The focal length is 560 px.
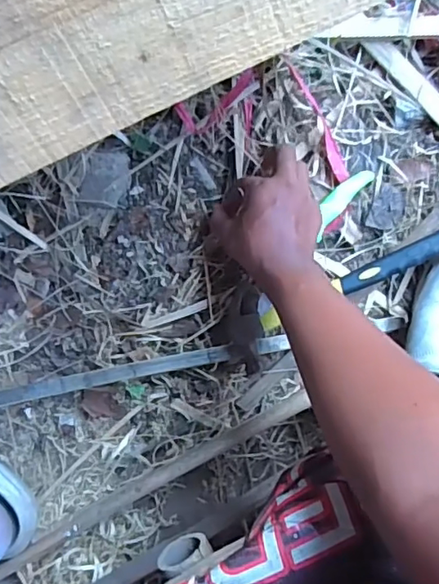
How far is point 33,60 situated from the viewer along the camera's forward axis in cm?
26.9

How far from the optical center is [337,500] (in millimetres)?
424

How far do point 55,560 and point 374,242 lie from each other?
0.512 meters

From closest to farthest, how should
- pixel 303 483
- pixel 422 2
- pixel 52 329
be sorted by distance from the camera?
pixel 303 483
pixel 422 2
pixel 52 329

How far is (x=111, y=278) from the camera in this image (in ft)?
2.023

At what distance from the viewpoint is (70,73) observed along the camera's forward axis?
0.277 m

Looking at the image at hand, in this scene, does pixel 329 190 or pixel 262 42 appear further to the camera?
pixel 329 190

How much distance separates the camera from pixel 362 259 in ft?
2.041

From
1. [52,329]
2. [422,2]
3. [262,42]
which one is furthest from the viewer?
[52,329]

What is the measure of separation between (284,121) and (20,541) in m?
0.535

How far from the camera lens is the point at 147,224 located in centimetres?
60.5

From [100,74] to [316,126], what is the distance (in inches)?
14.03

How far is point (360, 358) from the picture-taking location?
377 millimetres

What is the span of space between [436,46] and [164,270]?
0.364 metres

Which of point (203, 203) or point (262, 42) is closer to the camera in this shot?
point (262, 42)

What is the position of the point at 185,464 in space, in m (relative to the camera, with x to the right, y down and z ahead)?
(-0.037, 0.183, 0.597)

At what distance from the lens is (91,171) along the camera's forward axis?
0.583 m

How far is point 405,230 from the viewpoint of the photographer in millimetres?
614

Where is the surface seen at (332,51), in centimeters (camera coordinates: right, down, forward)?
(11.3, -24.1, 55.9)

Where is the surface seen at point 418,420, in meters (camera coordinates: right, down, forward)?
(0.117, 0.076, 0.333)

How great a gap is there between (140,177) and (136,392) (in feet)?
0.790

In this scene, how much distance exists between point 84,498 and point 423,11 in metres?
0.638

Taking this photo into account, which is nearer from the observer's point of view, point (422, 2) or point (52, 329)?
point (422, 2)
